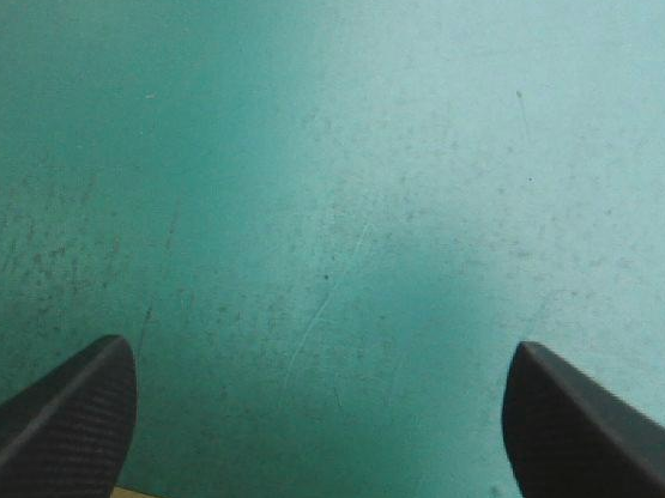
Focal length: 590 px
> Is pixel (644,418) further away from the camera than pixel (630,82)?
No
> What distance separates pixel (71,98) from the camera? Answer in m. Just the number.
0.290
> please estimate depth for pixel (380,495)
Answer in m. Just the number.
0.271
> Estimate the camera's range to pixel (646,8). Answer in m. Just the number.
0.250
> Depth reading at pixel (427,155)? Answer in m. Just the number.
0.265
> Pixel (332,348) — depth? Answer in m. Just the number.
0.274
